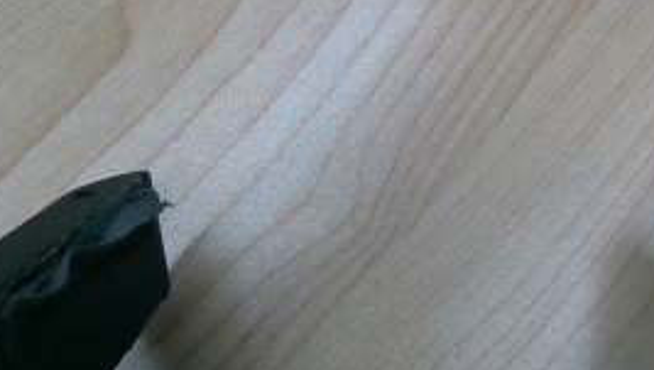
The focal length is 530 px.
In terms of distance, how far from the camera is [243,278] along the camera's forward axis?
0.313ft

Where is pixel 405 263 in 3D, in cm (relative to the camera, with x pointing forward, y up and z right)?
(9.3, -1.4, 1.4)

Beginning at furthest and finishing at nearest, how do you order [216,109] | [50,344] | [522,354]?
[216,109] > [522,354] > [50,344]

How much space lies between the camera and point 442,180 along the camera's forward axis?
0.100 m

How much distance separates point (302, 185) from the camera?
10.2cm

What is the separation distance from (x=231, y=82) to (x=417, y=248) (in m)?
0.052

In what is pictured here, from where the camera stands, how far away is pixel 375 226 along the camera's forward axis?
0.097m

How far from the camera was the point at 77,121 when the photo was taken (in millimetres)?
112

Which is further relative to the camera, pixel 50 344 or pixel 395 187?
pixel 395 187

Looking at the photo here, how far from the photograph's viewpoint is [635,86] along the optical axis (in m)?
0.104

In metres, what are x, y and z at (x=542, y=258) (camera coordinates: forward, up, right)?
(0.092, -0.013, 0.039)

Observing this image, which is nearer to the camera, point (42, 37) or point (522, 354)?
point (522, 354)

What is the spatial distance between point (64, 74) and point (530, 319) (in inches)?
4.12

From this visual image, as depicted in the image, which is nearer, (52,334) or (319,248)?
(52,334)

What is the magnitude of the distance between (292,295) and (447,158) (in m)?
0.039

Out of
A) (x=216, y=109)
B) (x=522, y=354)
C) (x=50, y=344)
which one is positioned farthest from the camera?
(x=216, y=109)

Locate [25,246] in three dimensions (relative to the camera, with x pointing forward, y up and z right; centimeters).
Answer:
(6.9, -0.8, -3.7)

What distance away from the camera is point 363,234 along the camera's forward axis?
0.316 feet

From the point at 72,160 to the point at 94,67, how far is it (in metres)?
0.022

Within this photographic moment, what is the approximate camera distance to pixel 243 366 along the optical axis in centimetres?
8.9

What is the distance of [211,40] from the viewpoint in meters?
0.118

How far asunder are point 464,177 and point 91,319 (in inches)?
2.60
